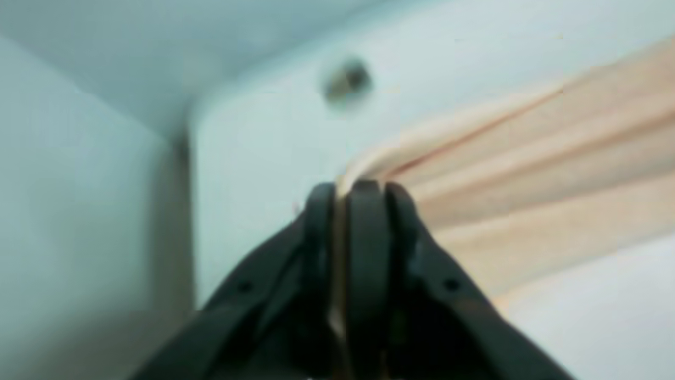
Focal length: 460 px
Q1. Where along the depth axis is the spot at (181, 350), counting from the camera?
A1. 2.7 inches

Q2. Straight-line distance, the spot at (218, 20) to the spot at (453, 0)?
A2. 11.6 inches

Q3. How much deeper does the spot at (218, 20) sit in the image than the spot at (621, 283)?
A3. 11.3 inches

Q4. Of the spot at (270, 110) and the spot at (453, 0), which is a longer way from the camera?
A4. The spot at (270, 110)

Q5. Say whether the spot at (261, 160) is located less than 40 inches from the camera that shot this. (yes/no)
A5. Yes

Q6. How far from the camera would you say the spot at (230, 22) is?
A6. 24.6 inches

